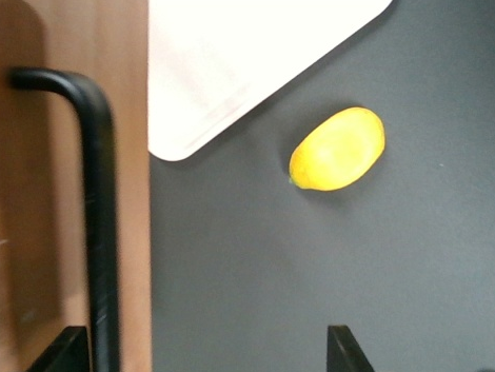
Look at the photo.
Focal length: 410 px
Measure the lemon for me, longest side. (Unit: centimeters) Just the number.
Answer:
8.2
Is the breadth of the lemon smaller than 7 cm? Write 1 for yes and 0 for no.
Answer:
1
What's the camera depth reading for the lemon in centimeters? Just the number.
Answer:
32.3
